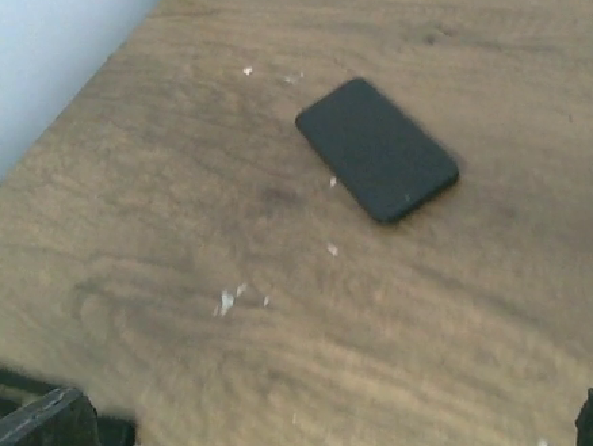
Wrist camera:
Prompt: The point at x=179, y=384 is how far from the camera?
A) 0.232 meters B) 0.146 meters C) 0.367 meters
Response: C

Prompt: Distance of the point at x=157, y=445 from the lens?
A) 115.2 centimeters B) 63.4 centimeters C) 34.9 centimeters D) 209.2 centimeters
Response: C

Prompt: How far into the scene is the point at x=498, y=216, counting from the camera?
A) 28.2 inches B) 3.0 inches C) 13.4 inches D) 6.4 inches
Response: C

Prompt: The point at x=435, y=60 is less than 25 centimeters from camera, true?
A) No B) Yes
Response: A

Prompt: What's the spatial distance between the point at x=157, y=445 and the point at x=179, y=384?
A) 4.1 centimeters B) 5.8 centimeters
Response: A

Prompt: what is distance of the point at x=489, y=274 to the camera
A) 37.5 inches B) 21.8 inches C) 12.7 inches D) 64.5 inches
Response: C

